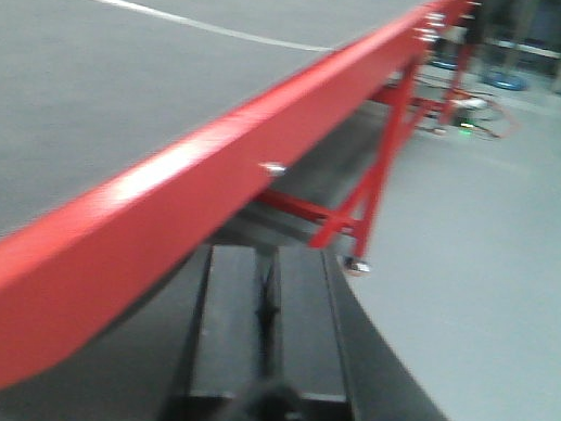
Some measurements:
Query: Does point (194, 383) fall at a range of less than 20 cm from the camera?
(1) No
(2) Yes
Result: (2) Yes
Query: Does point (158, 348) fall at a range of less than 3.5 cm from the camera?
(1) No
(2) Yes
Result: (1) No
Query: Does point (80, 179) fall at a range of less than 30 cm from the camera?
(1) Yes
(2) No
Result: (2) No
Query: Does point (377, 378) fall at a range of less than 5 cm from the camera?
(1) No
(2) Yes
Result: (1) No
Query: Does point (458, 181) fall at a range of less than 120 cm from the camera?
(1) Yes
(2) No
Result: (2) No
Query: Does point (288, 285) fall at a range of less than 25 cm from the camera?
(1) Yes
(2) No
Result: (1) Yes
